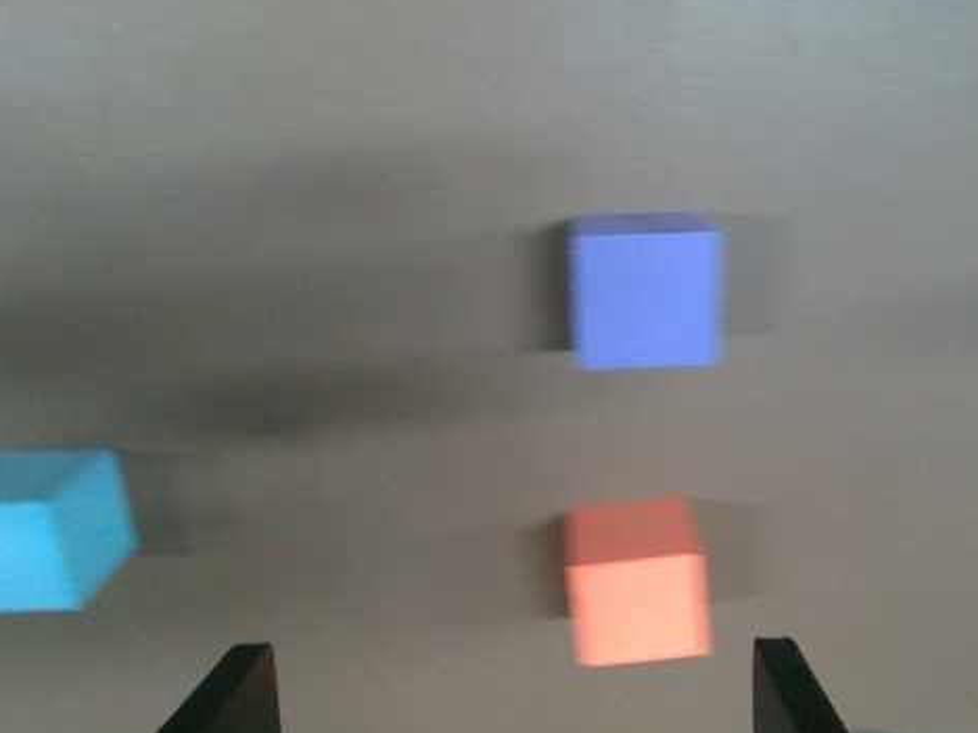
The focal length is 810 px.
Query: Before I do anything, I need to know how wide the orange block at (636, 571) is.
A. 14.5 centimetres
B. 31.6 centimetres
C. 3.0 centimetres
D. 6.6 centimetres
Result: D
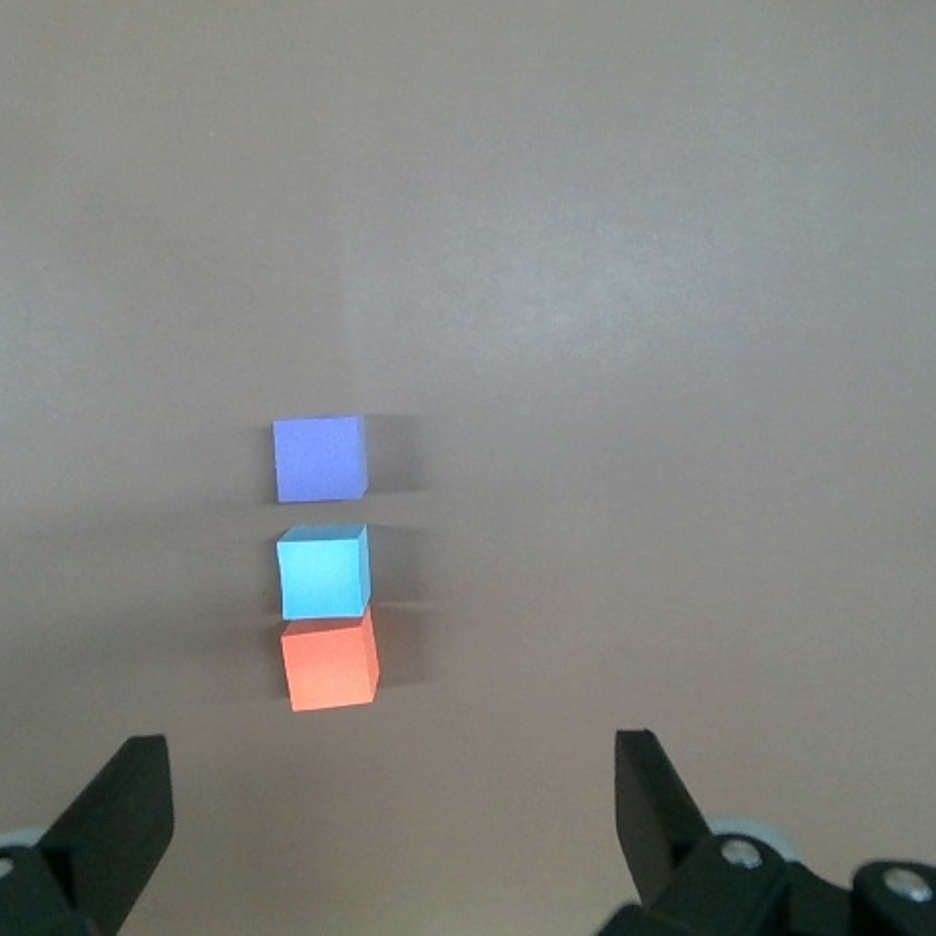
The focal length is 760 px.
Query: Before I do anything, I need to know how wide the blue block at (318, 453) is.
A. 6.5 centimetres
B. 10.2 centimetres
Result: A
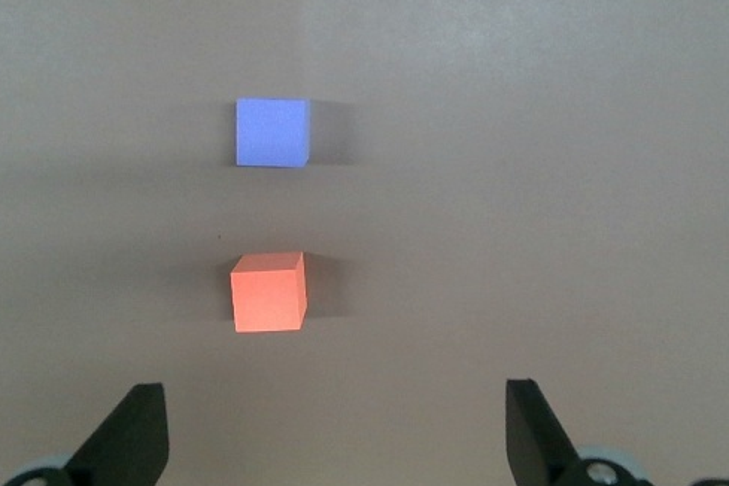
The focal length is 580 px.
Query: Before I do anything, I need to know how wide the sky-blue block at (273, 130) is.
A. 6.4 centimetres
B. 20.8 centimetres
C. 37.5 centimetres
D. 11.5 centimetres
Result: A
